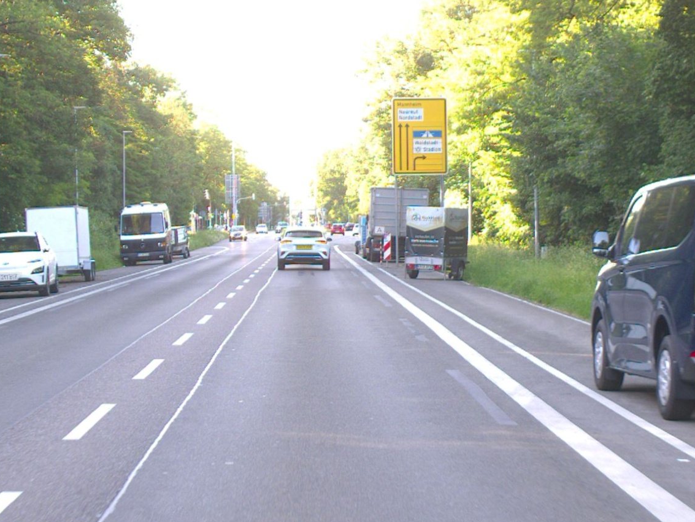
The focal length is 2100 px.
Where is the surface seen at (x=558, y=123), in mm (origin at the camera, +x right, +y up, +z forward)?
(7466, 4826, 74359)

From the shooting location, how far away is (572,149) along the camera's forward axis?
74449 millimetres

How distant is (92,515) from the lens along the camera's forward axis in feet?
36.3

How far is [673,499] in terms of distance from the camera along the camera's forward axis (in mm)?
12144

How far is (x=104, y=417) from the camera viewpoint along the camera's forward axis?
1681 centimetres

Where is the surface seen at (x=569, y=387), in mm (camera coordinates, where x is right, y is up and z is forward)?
(2158, -1220, 20444)

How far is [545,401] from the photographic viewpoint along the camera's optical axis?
740 inches

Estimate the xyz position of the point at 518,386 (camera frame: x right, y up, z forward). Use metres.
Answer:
(1.67, -1.22, 20.60)

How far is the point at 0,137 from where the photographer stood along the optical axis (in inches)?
3078

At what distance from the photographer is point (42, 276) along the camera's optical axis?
49.4 meters

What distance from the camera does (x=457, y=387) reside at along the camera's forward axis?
2026 cm

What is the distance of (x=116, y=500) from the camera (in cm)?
1175
